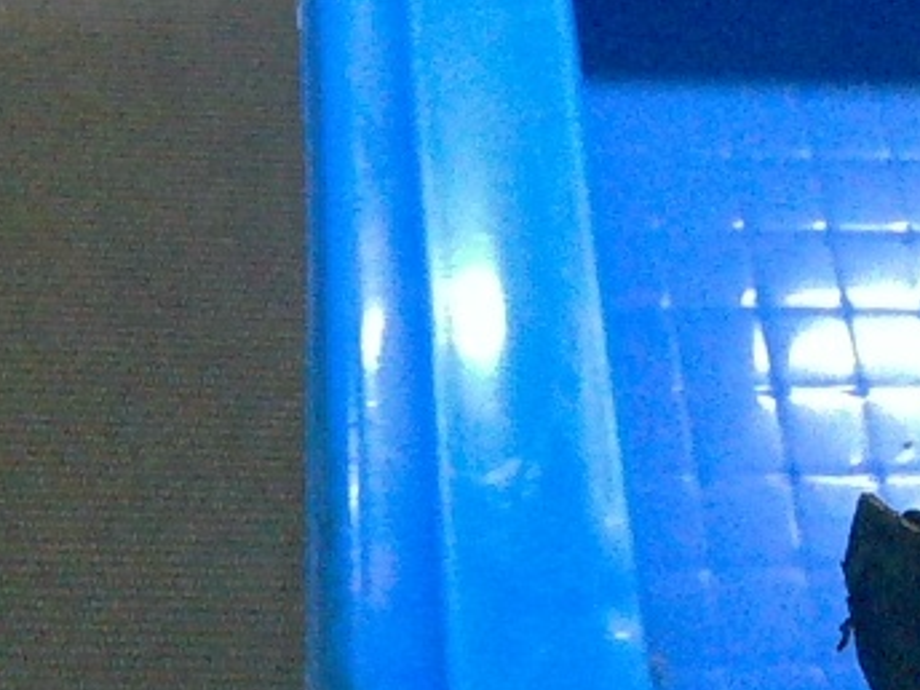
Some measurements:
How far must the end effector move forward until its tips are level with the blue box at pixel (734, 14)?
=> That'd be 22.4 centimeters.
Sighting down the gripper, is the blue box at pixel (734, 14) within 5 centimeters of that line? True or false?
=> False
